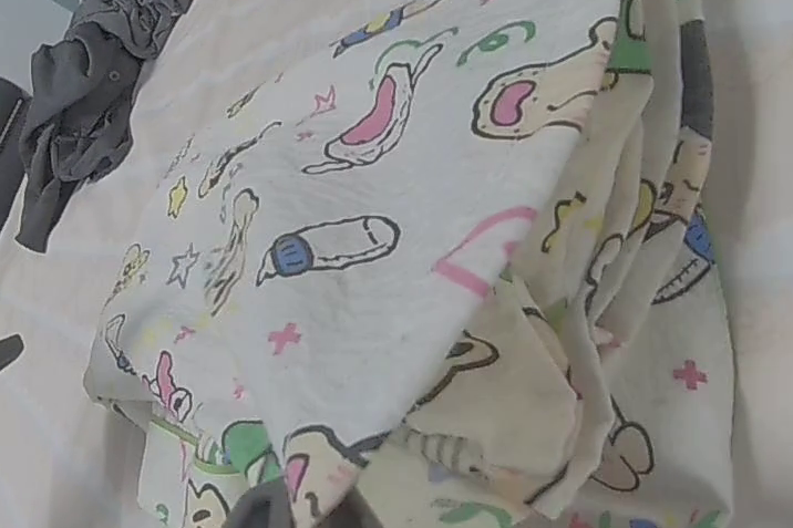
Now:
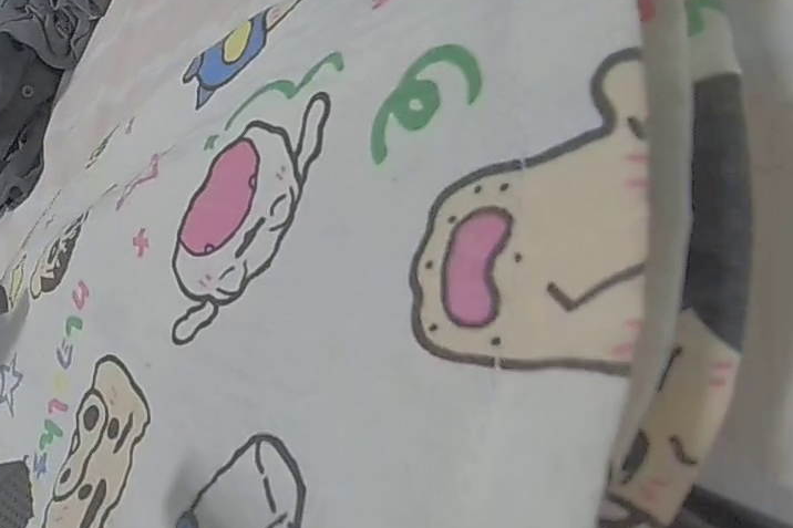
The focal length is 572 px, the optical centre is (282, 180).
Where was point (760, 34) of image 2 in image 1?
[727, 17]
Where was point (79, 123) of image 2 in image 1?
[176, 101]
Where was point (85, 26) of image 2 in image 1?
[167, 21]
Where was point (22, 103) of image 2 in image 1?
[109, 86]
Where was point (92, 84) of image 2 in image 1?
[187, 69]
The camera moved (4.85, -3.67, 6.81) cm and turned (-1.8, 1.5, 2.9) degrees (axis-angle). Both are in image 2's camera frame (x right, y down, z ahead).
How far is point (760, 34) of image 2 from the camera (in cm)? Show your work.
Same point in image 1: (727, 17)
Lens distortion: too large to triangulate
Estimated depth ~ 8.1 cm
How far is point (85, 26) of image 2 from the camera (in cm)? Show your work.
Same point in image 1: (167, 21)
Lens distortion: too large to triangulate
Estimated depth ~ 59.7 cm
